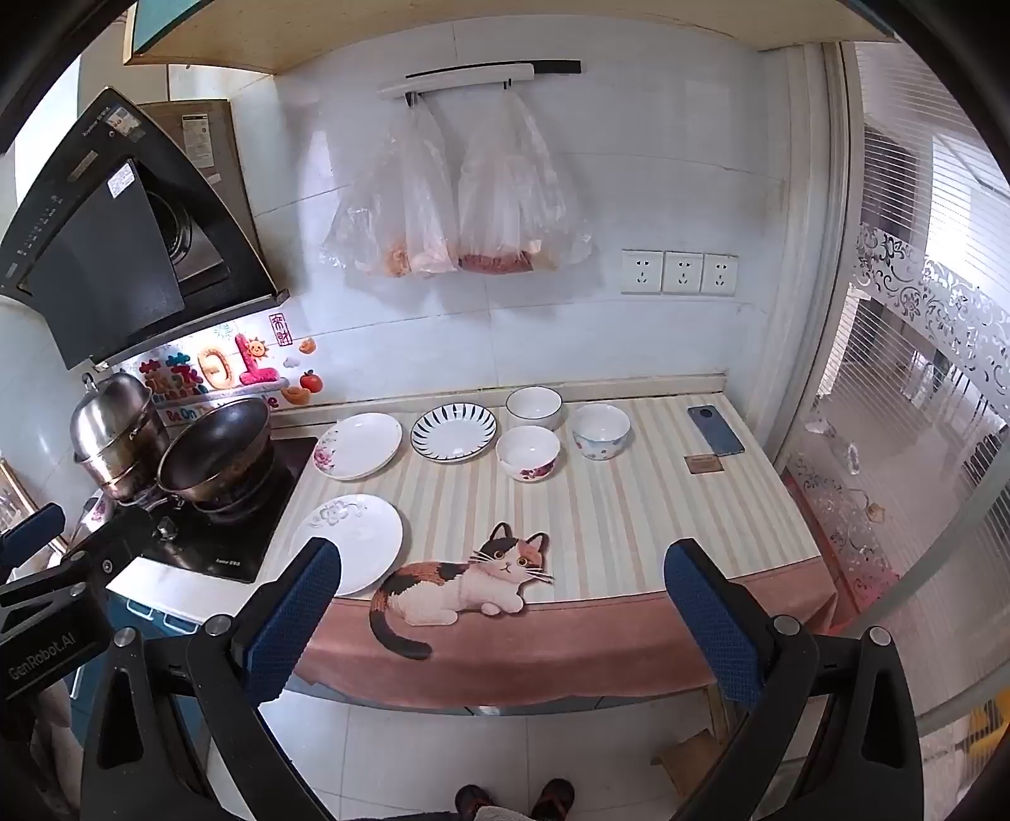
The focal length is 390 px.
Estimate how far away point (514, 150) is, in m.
0.488
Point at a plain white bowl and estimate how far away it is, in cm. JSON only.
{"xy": [534, 407], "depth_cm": 82.1}
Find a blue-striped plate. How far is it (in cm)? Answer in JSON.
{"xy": [454, 432], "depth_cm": 81.4}
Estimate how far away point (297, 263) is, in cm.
64.6
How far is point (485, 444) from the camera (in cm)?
75.5
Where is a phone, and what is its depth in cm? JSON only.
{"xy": [716, 430], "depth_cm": 73.0}
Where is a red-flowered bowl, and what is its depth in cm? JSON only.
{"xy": [528, 453], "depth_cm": 72.6}
